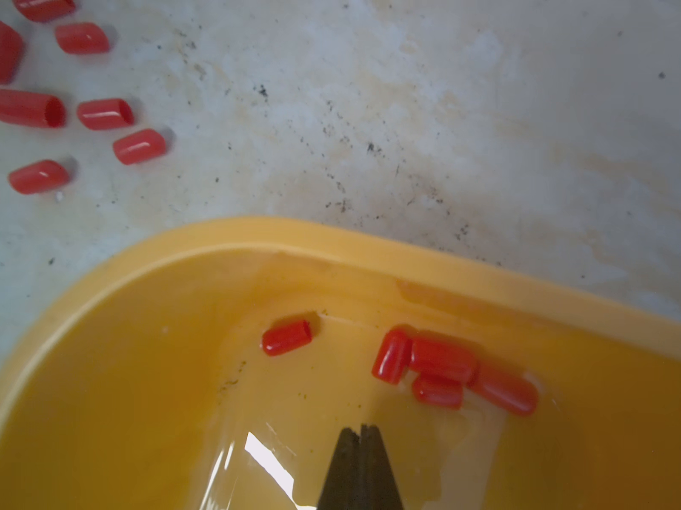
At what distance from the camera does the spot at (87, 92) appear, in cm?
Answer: 13.3 centimetres
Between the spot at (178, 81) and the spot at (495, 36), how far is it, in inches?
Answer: 5.3 inches
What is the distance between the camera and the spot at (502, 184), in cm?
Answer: 11.1 centimetres
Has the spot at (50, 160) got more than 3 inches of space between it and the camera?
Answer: yes
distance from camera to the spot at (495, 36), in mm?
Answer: 119 millimetres
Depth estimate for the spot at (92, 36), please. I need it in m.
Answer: 0.128 metres
